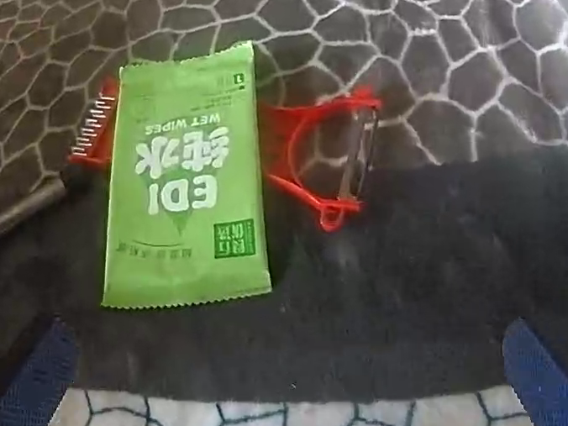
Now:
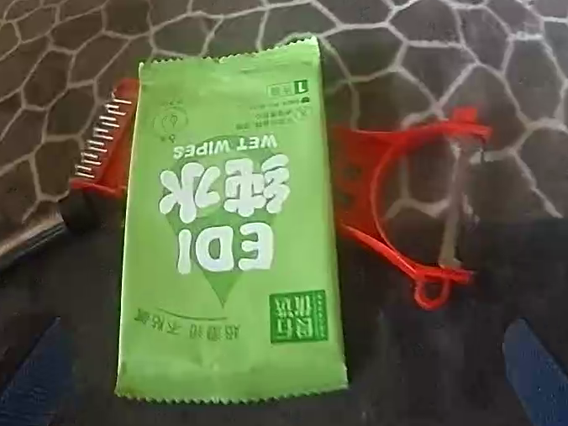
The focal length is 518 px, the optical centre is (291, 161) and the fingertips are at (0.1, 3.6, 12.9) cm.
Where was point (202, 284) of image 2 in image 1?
[165, 221]
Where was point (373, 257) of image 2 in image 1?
[290, 196]
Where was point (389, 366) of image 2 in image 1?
[302, 274]
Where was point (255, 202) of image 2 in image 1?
[204, 160]
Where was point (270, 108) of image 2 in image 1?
[216, 95]
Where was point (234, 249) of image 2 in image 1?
[188, 194]
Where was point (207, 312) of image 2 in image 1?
[169, 240]
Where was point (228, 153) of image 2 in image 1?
[185, 128]
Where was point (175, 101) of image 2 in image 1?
[146, 94]
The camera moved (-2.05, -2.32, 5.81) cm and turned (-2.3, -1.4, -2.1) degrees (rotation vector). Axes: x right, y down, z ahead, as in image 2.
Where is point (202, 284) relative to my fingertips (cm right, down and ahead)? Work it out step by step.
Match in image 1: (165, 221)
Lens distortion: small
Without the rotation = (165, 221) rotated by (2.3, 1.4, 2.1) degrees = (177, 195)
Parallax in y = 195 - 284 = -89 px
Pixels from centre = 195 - 161 = 34 px
Depth = (focal length × move down - pixels from centre × move ahead) / parallax = (518 × (-2.32) - 34 × 5.81) / (-89) = (-1201.76 - 197.54) / (-89) = -1399.3 / (-89) = 15.7 cm
Right of the camera ≈ -2.8 cm
Down from the camera ≈ 3.9 cm
Offset = (right, down, depth) - fingertips = (-2.8, 3.9, 15.7) - (0.1, 3.6, 12.9) = (-2.9, 0.3, 2.8) cm
Between the fingers? no
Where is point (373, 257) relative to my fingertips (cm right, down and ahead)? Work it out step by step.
Match in image 1: (290, 196)
Lens distortion: small
Without the rotation = (290, 196) rotated by (2.3, 1.4, 2.1) degrees = (302, 175)
Parallax in y = 175 - 257 = -82 px
Pixels from centre = 175 - 161 = 14 px
Depth = (focal length × move down - pixels from centre × move ahead) / parallax = (518 × (-2.32) - 14 × 5.81) / (-82) = (-1201.76 - 81.34) / (-82) = -1283.1 / (-82) = 15.6 cm
Right of the camera = (x - centre x) × depth / focal length = (373 - 291) × 15.6 / 518 = 2.5 cm
Down from the camera = (y - centre y) × depth / focal length = (257 - 161) × 15.6 / 518 = 2.9 cm
Offset = (right, down, depth) - fingertips = (2.5, 2.9, 15.6) - (0.1, 3.6, 12.9) = (2.4, -0.7, 2.7) cm
Between the fingers? no
